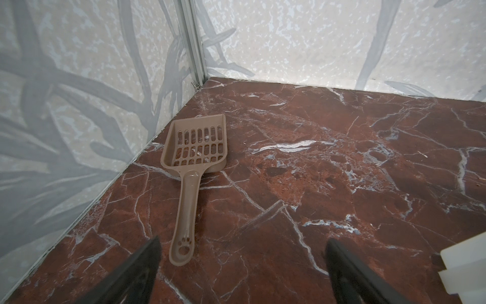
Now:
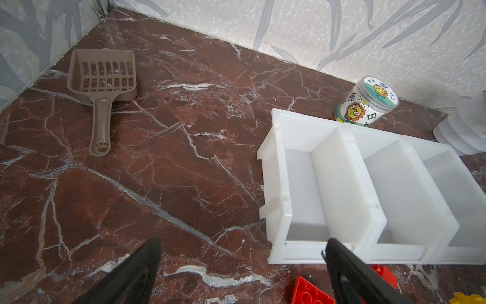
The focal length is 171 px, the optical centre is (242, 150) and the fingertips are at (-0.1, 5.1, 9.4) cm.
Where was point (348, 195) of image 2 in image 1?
out of view
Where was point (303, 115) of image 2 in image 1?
out of view
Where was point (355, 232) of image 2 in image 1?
out of view
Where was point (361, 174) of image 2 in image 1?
out of view
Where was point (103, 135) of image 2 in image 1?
[187, 225]
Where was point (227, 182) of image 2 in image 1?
out of view
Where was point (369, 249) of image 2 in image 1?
out of view
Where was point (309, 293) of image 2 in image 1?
out of view
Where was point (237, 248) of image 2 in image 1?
out of view
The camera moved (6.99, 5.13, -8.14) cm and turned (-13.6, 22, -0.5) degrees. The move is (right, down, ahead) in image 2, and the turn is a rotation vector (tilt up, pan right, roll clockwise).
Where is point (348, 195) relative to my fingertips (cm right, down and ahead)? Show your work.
In image 1: out of view, so can't triangulate
Depth ≈ 23.3 cm
Right of the camera ≈ 14.5 cm
Down from the camera ≈ 5.6 cm
Offset = (right, down, depth) − fingertips = (14.5, 5.6, 23.3) − (-0.1, 5.1, 9.4) = (14.6, 0.5, 13.9) cm
Between the fingers? no
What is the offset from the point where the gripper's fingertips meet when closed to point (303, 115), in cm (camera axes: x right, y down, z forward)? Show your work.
In image 1: out of view, so can't triangulate
Depth ≈ 25.6 cm
Right of the camera ≈ 9.2 cm
Down from the camera ≈ -4.9 cm
Offset = (right, down, depth) − fingertips = (9.2, -4.9, 25.6) − (-0.1, 5.1, 9.4) = (9.3, -10.0, 16.2) cm
Between the fingers? no
